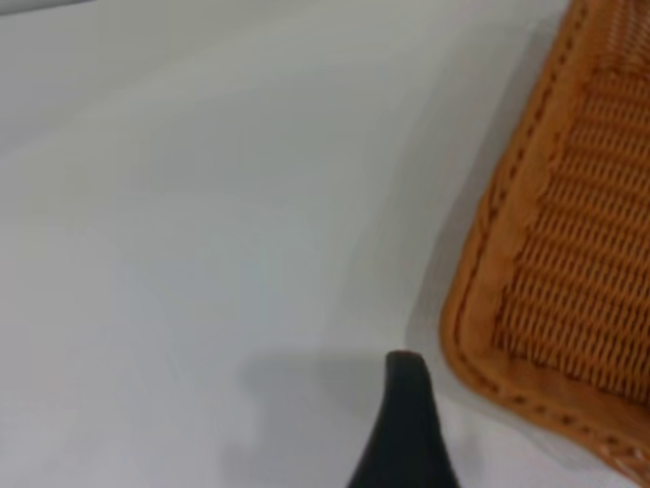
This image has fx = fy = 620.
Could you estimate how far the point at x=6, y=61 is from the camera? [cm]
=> It's roughly 49.7 centimetres from the lens.
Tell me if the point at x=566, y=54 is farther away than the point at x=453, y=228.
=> no
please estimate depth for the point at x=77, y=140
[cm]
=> That's 47.8 centimetres.
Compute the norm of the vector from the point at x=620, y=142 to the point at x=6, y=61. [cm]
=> Looks like 46.2 centimetres.
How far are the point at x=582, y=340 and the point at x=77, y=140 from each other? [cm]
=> Close to 38.6 centimetres.
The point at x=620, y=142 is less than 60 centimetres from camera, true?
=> yes
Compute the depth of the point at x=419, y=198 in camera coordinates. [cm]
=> Somewhere near 45.7 centimetres.
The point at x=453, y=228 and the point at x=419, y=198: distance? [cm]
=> Around 3.3 centimetres, point to point.
